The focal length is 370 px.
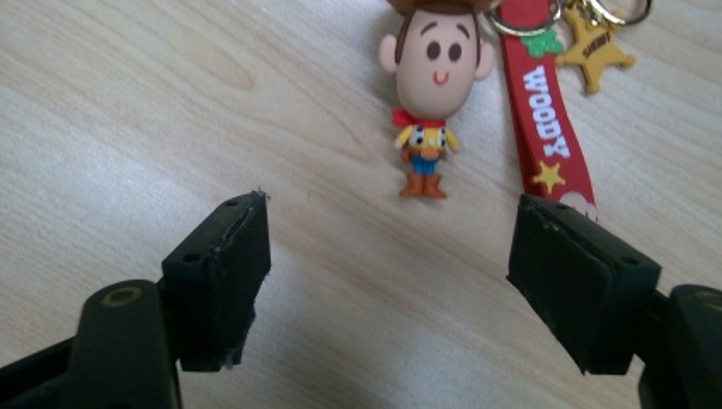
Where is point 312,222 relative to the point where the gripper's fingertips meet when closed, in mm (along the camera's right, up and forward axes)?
(-26, 0, 20)

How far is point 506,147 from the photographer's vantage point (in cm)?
13.3

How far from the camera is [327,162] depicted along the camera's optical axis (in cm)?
13.1

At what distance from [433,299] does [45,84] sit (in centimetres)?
15.5

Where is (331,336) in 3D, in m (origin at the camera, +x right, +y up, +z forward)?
(-0.011, -0.048, 0.134)

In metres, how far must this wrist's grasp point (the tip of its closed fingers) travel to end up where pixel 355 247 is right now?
0.025

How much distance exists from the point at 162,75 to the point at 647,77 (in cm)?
17.3

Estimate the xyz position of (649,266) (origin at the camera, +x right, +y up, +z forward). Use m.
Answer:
(0.050, -0.011, 0.063)

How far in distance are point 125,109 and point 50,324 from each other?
81mm

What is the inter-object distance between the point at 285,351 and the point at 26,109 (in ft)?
0.403

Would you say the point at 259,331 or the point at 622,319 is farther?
the point at 259,331

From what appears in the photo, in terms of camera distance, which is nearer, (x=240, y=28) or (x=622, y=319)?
(x=622, y=319)

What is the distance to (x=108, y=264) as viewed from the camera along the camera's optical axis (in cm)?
13.0

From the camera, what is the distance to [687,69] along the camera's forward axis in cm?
13.4

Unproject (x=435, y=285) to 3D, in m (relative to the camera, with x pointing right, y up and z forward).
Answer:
(0.027, -0.030, 0.135)

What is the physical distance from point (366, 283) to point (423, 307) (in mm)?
22

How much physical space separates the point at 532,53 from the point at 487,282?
0.082 m

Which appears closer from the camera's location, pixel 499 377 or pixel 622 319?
pixel 622 319

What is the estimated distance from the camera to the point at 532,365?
0.138m

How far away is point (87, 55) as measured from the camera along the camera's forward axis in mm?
126

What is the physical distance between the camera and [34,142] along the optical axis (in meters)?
0.127

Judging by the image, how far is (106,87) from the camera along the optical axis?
127 millimetres

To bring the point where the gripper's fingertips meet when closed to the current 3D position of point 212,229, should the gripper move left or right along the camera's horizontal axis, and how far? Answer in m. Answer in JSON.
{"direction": "left", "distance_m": 0.040}

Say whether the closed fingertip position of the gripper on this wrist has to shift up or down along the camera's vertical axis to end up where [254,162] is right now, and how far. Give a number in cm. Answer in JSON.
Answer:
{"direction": "up", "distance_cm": 2.1}

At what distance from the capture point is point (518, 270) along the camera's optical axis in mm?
93
